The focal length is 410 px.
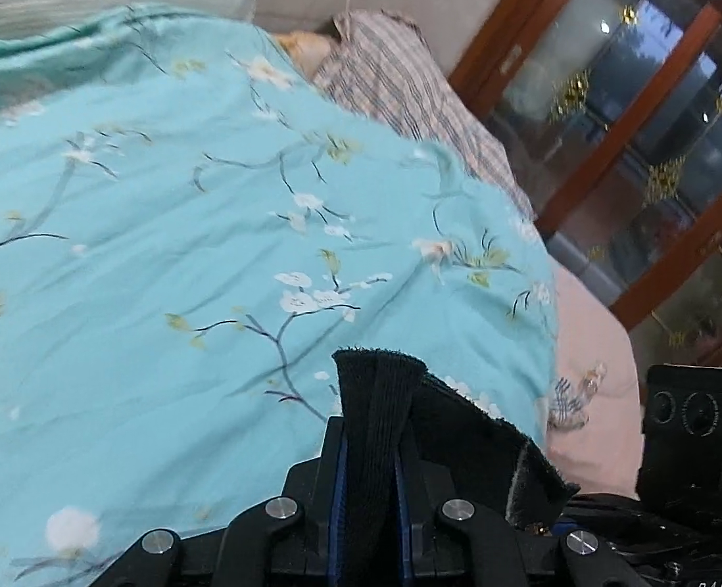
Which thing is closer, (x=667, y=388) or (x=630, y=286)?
(x=667, y=388)

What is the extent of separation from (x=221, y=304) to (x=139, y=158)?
0.171 meters

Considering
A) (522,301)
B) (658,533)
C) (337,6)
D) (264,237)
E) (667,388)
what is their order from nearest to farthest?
(658,533) < (667,388) < (264,237) < (522,301) < (337,6)

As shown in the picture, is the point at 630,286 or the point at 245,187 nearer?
the point at 245,187

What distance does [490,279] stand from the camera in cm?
41.8

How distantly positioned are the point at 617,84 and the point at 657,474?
7.136ft

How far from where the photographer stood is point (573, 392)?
105.6cm

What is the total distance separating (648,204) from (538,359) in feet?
6.468

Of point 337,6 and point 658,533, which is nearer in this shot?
point 658,533

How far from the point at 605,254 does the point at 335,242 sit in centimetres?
213.5

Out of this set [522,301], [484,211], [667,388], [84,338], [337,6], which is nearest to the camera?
[667,388]

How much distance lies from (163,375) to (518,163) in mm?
2272

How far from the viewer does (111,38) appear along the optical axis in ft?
1.183

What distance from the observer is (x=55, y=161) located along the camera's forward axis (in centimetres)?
26.3

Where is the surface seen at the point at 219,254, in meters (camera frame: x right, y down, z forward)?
(-0.107, -0.031, 0.295)

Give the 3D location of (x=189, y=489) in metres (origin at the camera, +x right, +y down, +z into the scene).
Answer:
(-0.090, 0.100, 0.180)

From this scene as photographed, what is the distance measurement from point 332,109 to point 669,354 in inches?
102.91

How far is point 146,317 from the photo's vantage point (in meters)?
0.236

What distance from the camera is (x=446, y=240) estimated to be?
0.431 metres

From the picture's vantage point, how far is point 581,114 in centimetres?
178.5

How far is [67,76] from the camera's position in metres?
0.327

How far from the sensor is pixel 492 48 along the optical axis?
5.207ft

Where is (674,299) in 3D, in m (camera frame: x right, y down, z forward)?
(1.923, -0.007, 1.958)
